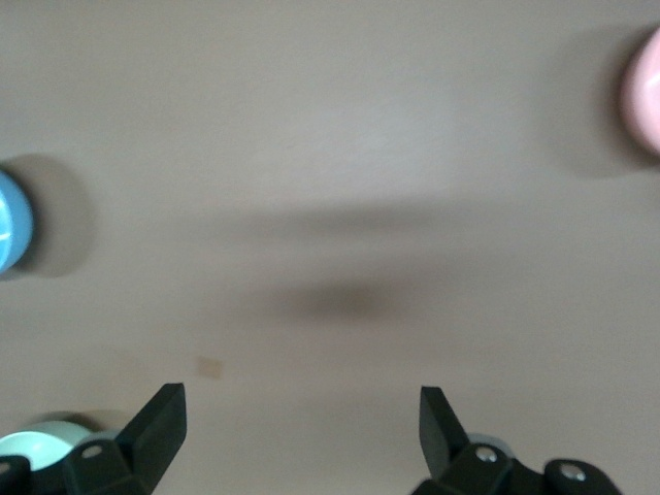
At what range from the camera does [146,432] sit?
11.8cm

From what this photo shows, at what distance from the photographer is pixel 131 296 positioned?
0.440 m

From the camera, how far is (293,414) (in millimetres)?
450

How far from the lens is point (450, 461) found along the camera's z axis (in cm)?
11.2

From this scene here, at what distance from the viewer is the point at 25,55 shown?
0.404 meters

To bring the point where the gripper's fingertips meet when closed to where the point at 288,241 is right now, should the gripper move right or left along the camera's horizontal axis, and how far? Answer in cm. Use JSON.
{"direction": "left", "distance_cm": 3.5}

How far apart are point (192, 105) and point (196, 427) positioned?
0.359 m

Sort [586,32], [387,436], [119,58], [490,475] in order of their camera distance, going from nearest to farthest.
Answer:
[490,475] → [586,32] → [119,58] → [387,436]

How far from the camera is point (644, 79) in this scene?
34.1 centimetres

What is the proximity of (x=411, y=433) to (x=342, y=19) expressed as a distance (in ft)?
1.431

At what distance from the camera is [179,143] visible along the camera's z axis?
16.04 inches

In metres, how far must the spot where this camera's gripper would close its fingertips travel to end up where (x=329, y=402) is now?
0.302

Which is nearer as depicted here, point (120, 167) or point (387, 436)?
point (120, 167)

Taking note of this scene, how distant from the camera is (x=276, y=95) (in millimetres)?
392

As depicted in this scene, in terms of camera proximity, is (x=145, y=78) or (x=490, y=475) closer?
(x=490, y=475)

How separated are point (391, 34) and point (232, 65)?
0.156 meters

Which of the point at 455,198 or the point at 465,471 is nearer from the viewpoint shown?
the point at 465,471

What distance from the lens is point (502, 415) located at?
43.0 cm

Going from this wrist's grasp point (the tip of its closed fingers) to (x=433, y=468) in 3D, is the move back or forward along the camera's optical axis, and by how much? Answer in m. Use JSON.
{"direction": "back", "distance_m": 0.035}

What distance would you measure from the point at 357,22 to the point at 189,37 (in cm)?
16.5

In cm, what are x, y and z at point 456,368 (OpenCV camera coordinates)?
(13.2, 12.8, 42.5)

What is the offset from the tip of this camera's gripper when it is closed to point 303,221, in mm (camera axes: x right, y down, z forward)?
(-19, -88, 247)

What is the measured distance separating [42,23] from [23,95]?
0.246ft

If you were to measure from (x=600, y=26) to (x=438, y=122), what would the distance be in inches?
6.39

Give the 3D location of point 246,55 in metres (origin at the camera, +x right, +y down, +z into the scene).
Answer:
(-0.084, -0.189, 0.387)

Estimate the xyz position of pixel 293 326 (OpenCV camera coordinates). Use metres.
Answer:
(-0.042, 0.083, 0.432)

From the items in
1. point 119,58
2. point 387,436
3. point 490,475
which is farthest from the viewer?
point 387,436
